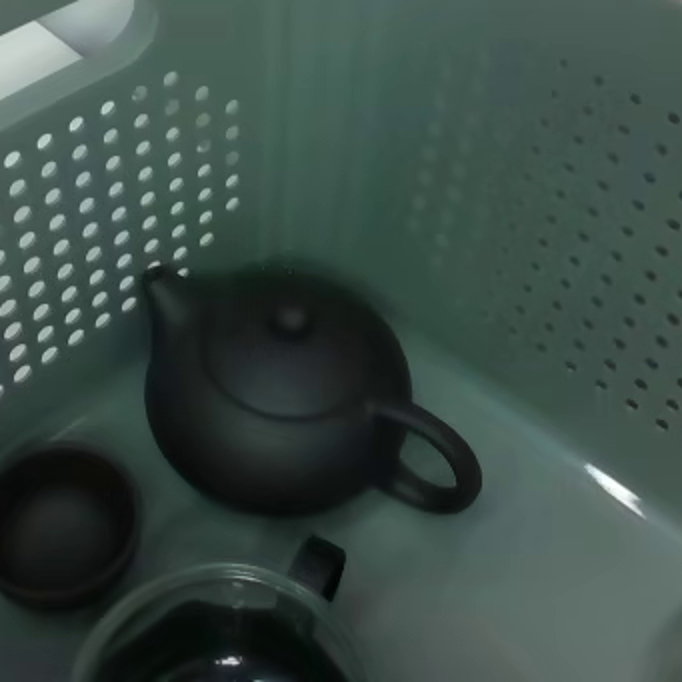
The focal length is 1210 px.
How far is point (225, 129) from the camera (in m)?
0.36
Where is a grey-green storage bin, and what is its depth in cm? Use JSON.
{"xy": [457, 57], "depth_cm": 33.0}
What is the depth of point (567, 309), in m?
0.36
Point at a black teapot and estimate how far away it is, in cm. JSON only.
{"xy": [283, 411], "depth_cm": 34.5}
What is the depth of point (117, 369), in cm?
39.8
